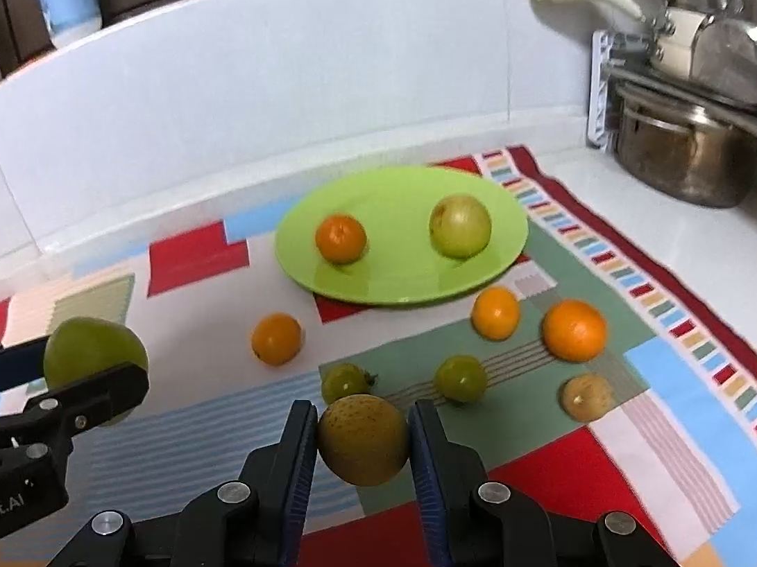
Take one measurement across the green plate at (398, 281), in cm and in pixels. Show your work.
Physical span ≈ 21.8 cm
Edges: (275, 236), (527, 236)
Span in pixels = 527 − 275 = 252 px
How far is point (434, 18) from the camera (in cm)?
38.1
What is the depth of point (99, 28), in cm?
31.4
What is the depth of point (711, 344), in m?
0.231
